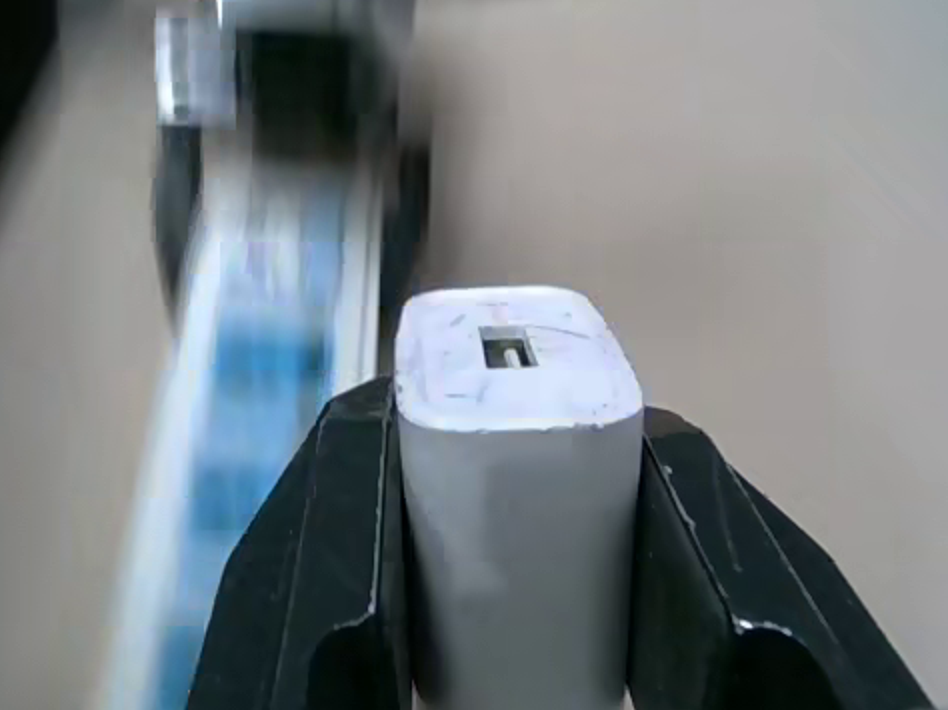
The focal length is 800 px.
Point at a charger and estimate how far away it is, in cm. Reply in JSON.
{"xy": [513, 461], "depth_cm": 6.7}
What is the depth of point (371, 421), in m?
0.081
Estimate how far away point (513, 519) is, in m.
0.068
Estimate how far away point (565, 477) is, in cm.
6.8
